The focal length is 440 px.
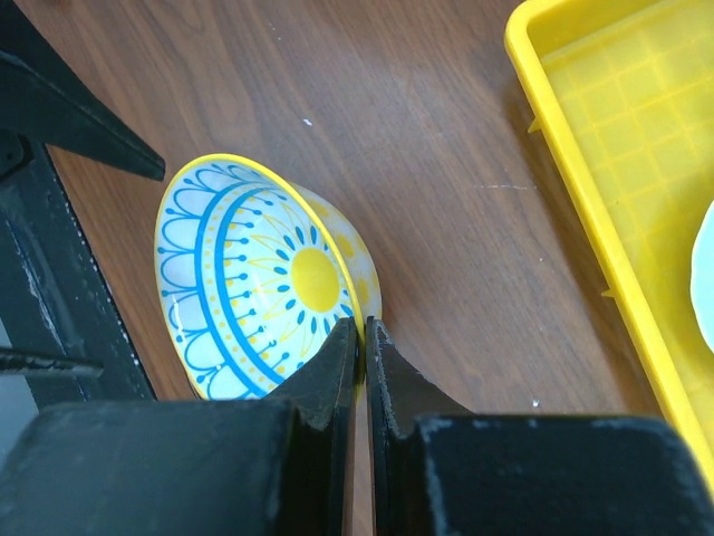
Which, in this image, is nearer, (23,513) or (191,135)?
(23,513)

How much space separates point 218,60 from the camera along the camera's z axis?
36.4 cm

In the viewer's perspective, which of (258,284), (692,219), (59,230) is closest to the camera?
(258,284)

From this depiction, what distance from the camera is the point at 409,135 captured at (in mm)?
335

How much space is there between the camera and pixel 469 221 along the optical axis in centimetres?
32.7

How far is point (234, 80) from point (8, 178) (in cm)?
23.8

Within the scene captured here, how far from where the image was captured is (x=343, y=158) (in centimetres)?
34.5

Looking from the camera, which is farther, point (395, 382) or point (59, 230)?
point (59, 230)

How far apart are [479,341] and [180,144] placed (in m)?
0.295

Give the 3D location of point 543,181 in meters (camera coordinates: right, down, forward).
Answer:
(0.129, -0.068, 0.316)

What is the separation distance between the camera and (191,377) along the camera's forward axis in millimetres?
207

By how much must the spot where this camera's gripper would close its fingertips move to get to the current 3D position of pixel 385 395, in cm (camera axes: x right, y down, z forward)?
(0.5, 0.5, -6.8)

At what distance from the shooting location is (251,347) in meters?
0.219

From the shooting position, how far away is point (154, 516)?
0.096ft

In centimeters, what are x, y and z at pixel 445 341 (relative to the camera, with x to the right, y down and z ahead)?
(6.0, 5.0, 33.2)

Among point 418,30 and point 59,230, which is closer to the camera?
point 418,30

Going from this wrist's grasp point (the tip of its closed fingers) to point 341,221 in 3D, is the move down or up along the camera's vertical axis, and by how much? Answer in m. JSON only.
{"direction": "up", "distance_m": 0.038}

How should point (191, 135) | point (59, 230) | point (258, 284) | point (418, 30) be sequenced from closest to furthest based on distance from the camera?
point (258, 284)
point (418, 30)
point (191, 135)
point (59, 230)

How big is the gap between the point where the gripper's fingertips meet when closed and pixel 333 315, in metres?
0.056

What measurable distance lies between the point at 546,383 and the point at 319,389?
278 millimetres

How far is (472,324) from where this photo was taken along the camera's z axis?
1.075ft

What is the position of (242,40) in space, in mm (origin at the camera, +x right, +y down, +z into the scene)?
(-102, -194, 360)

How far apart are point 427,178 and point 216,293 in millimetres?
185

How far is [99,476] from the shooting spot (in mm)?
31

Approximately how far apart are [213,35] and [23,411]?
1.240 ft

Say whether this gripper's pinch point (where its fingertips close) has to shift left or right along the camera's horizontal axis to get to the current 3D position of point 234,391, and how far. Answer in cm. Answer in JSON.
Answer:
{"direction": "left", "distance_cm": 6.0}

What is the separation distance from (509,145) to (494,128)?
1.6 centimetres
